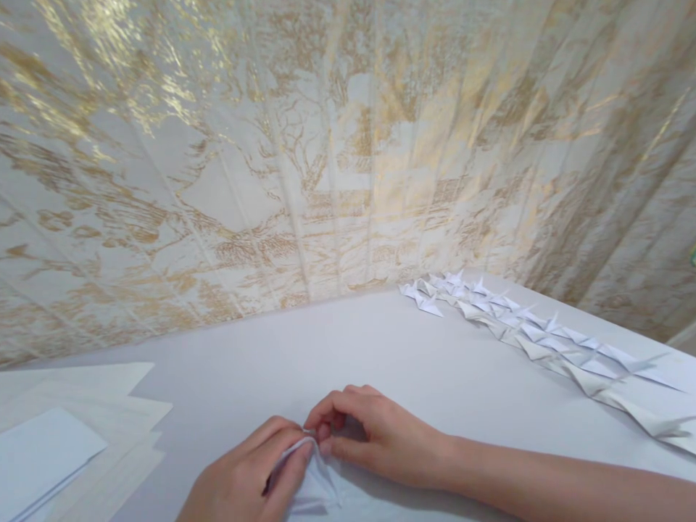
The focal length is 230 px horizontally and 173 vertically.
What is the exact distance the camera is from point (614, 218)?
0.696 meters

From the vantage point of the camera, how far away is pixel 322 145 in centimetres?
30.6

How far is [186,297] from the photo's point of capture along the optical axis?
37.8 cm

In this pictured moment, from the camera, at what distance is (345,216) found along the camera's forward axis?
0.380 meters

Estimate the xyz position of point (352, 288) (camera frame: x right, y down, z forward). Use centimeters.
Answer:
(1.1, 8.4, 51.5)

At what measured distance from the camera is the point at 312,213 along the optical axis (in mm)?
358

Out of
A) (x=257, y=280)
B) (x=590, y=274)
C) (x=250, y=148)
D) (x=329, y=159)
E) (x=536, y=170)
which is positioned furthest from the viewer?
(x=590, y=274)

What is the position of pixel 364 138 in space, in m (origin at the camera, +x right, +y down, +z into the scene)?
(0.023, -0.225, 0.319)

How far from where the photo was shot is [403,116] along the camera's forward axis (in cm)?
31.9

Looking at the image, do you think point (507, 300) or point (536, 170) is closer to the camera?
point (507, 300)

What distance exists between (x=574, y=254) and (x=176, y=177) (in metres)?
1.156

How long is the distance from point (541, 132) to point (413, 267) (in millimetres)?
470

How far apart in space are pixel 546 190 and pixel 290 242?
0.661 m

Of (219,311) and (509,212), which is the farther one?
(509,212)

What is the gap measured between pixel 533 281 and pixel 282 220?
3.071 ft

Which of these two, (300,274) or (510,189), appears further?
(510,189)

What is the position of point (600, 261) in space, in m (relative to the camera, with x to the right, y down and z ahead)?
(0.889, 0.003, 0.752)

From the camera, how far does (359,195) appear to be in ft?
1.204

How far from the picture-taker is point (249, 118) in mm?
265

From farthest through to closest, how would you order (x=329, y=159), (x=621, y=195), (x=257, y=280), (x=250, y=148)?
1. (x=621, y=195)
2. (x=257, y=280)
3. (x=329, y=159)
4. (x=250, y=148)

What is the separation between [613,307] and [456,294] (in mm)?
757

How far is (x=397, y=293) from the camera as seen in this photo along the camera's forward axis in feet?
1.683

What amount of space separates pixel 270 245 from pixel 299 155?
0.172 m
